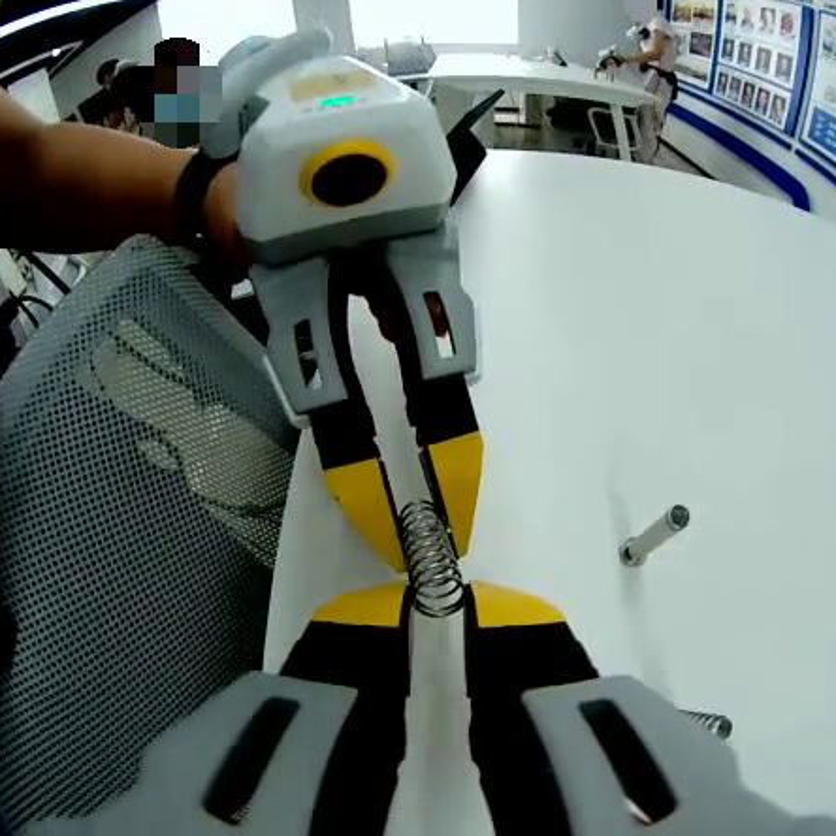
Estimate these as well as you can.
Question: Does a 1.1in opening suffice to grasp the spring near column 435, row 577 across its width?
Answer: yes

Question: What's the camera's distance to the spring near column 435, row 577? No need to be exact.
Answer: That's 5in.

